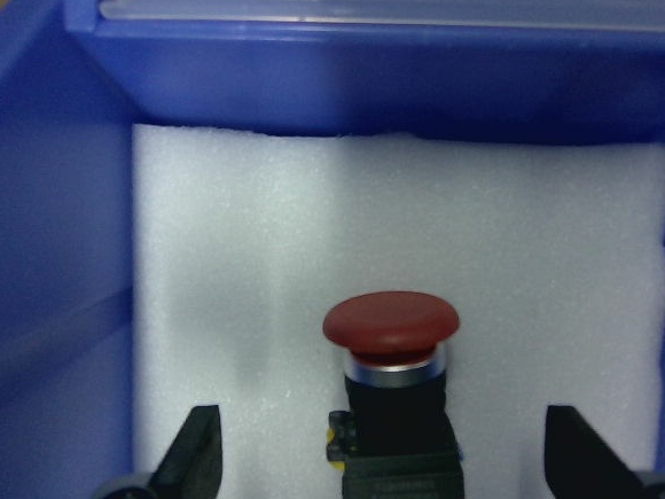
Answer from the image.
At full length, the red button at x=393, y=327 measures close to 37mm.
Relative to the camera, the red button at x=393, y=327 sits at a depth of 142mm.
